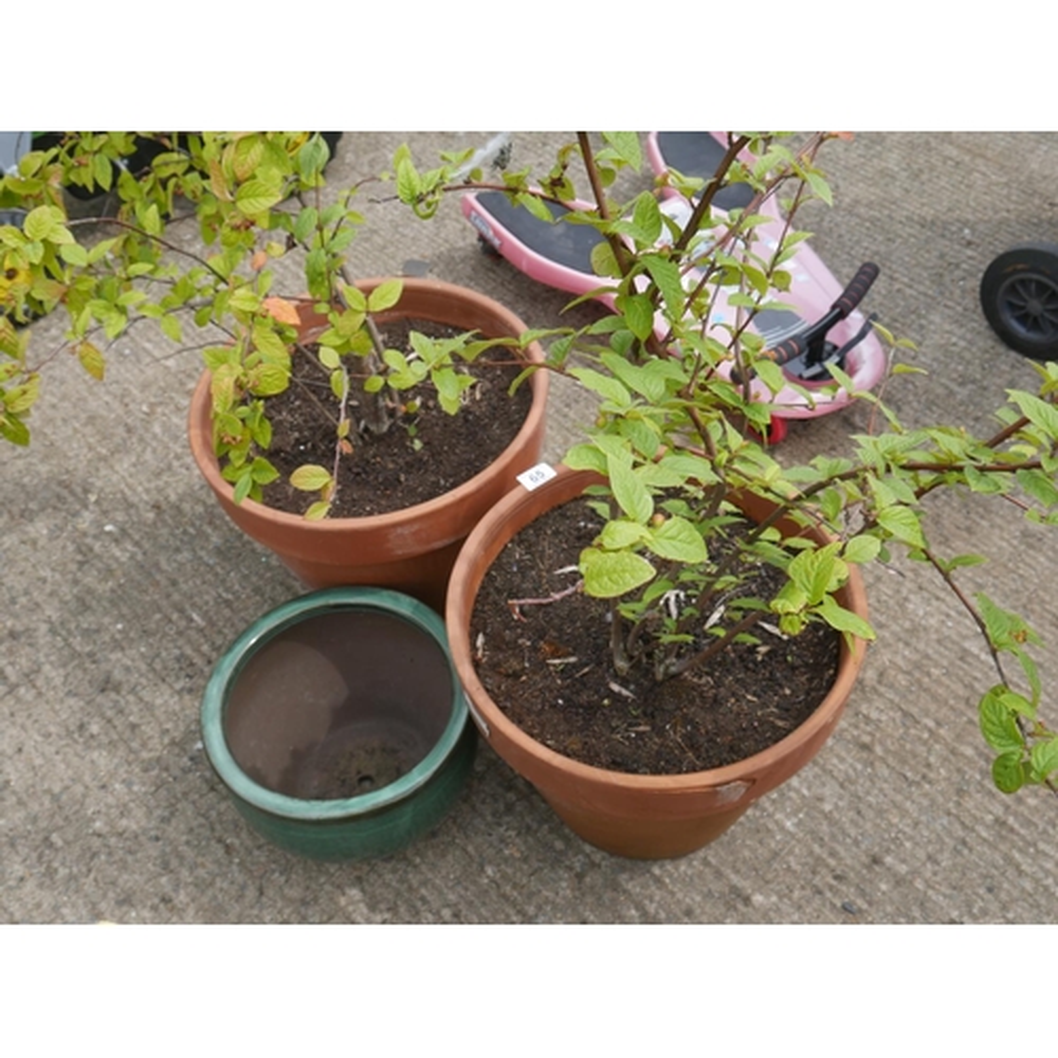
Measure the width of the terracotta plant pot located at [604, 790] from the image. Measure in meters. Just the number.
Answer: 0.33
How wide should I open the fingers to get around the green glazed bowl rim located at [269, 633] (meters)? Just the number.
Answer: 0.26
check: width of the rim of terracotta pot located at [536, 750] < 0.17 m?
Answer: no
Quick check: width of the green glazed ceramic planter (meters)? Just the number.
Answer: 0.28
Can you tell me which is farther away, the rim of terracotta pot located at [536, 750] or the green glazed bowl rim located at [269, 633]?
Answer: green glazed bowl rim
